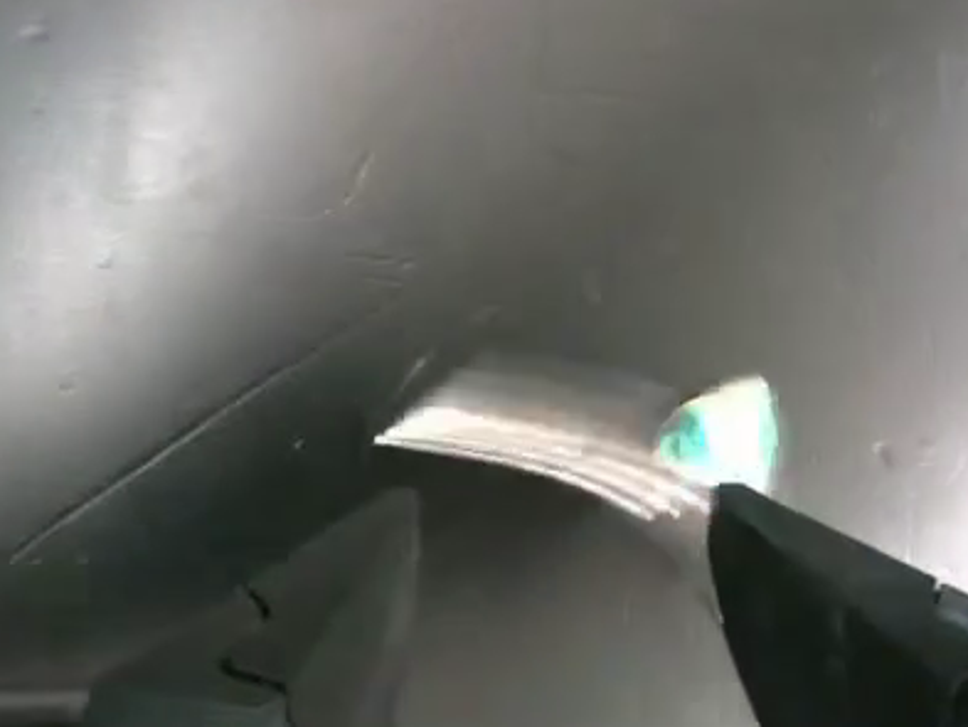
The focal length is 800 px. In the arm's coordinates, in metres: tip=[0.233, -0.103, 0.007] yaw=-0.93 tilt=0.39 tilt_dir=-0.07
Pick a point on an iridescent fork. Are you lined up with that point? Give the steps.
Iridescent fork: pixel (555, 437)
Where the gripper would land: (541, 509)
Offset right in the image ≈ 0.002 m
Offset up in the image ≈ 0.011 m
Image right, in the arm's axes = (cos(yaw), sin(yaw)) = (cos(-0.93), sin(-0.93)) = (0.598, -0.802)
Image up, in the arm's axes = (-sin(yaw), cos(yaw)) = (0.802, 0.598)
Move = offset right · image right + offset up · image up = 0.002 · (0.598, -0.802) + 0.011 · (0.802, 0.598) = (0.010, 0.005) m
Target = tip + move = (0.233, -0.103) + (0.010, 0.005) = (0.243, -0.098) m
Length of the move = √(0.010² + 0.005²) = 0.011 m
Lined up (within 0.02 m)? 0.011 < 0.02, so yes
